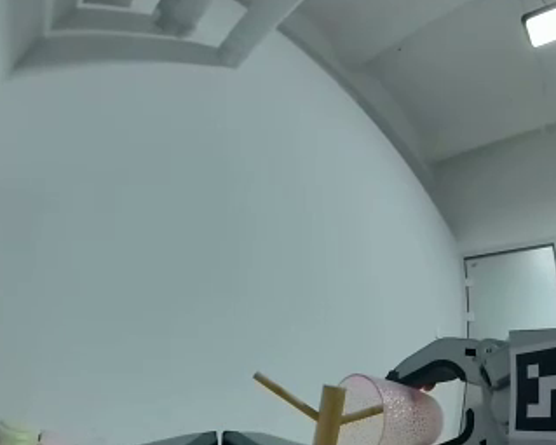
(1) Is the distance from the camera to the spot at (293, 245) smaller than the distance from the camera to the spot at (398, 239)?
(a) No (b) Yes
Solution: b
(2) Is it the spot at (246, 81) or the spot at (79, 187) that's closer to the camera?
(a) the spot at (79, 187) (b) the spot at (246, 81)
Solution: a
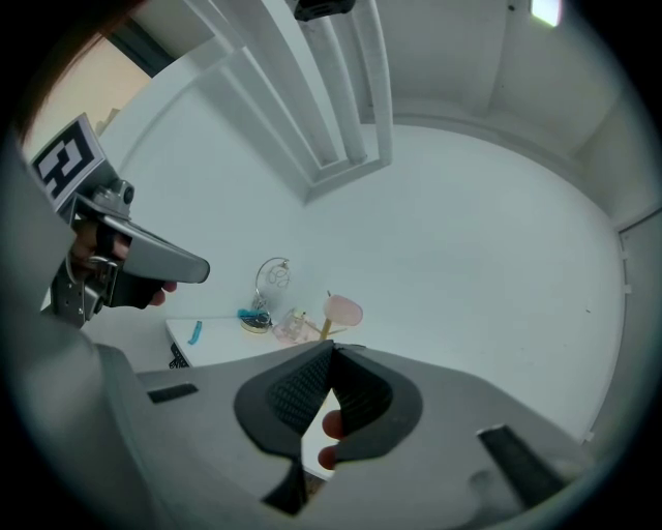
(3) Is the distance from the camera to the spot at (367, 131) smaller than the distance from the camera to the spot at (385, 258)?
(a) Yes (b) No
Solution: b
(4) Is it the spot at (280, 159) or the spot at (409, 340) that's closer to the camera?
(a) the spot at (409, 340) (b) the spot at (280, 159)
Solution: a
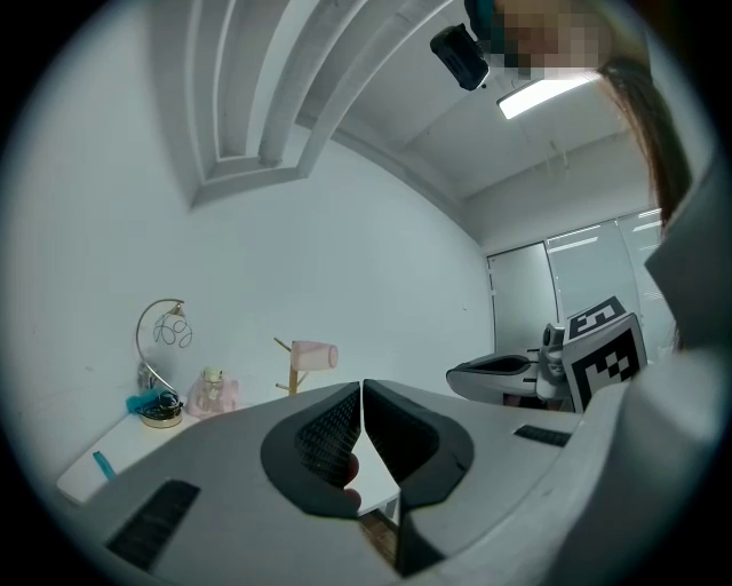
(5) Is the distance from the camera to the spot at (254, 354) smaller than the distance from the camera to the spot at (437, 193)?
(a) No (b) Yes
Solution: b
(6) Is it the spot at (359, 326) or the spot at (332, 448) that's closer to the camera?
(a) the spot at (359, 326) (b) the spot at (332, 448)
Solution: b
